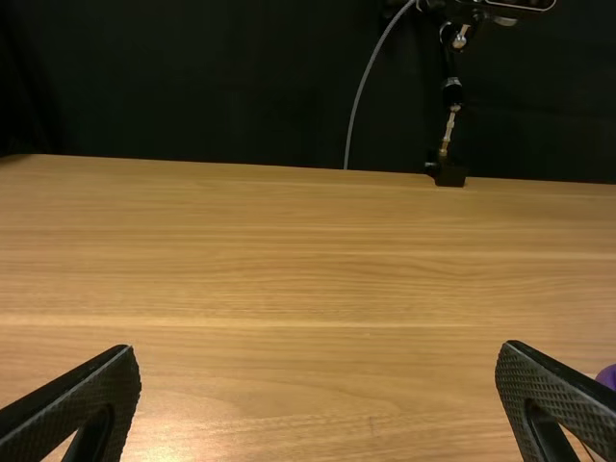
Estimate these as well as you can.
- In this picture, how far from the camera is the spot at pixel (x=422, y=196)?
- 0.551 metres
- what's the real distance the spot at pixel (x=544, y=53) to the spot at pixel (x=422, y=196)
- 0.373 metres
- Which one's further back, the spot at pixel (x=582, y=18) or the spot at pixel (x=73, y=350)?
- the spot at pixel (x=582, y=18)
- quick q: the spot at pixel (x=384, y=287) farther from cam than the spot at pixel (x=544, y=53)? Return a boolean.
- false
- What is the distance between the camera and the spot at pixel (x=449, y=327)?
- 0.319 metres
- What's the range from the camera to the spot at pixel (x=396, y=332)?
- 0.309 metres
